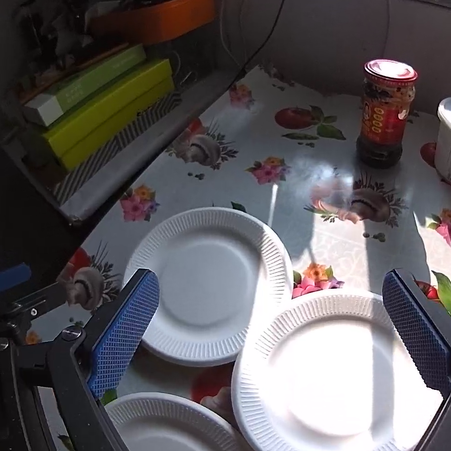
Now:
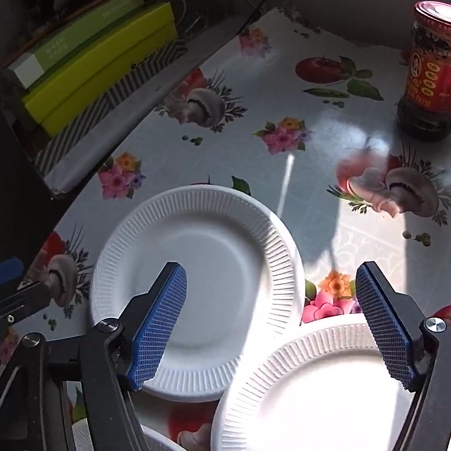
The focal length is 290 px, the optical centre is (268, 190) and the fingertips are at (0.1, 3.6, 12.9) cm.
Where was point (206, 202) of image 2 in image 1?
[213, 220]
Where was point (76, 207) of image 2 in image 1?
[100, 228]
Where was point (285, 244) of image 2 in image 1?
[276, 245]
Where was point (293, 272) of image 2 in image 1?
[283, 264]
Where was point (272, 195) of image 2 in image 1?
[263, 213]
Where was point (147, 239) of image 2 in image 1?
[167, 249]
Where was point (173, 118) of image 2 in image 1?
[179, 158]
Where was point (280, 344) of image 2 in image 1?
[278, 313]
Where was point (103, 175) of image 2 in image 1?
[124, 202]
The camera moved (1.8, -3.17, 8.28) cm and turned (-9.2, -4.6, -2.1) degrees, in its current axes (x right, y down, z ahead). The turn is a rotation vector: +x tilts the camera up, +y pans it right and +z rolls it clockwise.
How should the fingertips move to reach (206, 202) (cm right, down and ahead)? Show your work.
In image 1: (213, 220)
Lens distortion: small
Without the rotation = (213, 220) rotated by (9.2, 4.6, 2.1) degrees = (237, 172)
Parallax in x = 237 - 206 = 31 px
Pixels from centre = 237 - 268 = -31 px
Depth = (focal length · move right - pixels from centre · move ahead) / parallax = (290 · 1.8 - (-31) · 8.28) / 31 = (522 - (-256.68)) / 31 = 778.68 / 31 = 25.1 cm
Right of the camera = (x - centre x) · depth / focal length = (206 - 268) · 25.1 / 290 = -5.4 cm
Down from the camera = (y - centre y) · depth / focal length = (202 - 190) · 25.1 / 290 = 1.0 cm
From the fingertips = (right, down, depth) - fingertips = (-5.4, 1.0, 25.1) - (0.1, 3.6, 12.9) = (-5.5, -2.6, 12.2) cm
Would closing now pinch that exact spot? no
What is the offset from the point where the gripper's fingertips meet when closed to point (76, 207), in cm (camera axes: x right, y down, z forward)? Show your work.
In image 1: (100, 228)
Lens distortion: too large to triangulate
Depth ≈ 26.1 cm
Right of the camera ≈ -20.6 cm
Down from the camera ≈ 1.8 cm
From the fingertips = (right, down, depth) - fingertips = (-20.6, 1.8, 26.1) - (0.1, 3.6, 12.9) = (-20.7, -1.8, 13.2) cm
Would closing now pinch that exact spot? no
